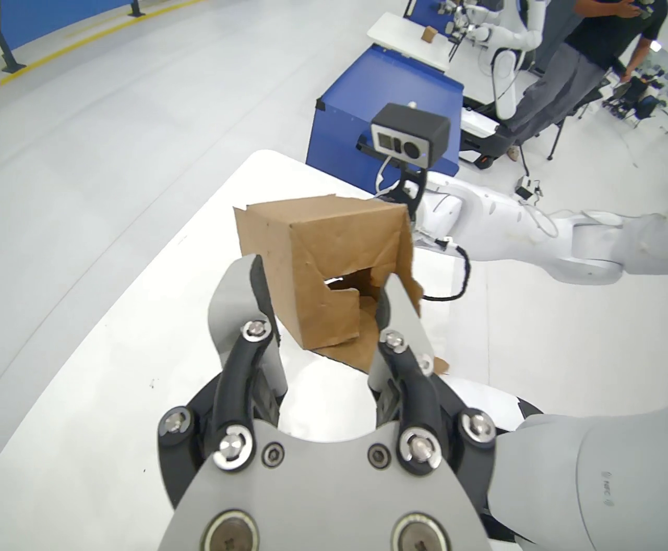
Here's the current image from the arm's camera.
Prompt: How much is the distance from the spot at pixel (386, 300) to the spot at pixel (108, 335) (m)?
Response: Around 0.474 metres

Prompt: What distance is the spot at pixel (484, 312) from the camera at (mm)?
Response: Around 1490 millimetres

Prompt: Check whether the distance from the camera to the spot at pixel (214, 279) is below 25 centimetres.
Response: No

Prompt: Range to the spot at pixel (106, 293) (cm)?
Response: Around 106.8 centimetres

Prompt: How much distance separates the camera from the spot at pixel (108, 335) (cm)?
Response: Around 38.8 centimetres

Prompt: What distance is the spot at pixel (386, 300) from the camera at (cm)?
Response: Around 11.2 centimetres

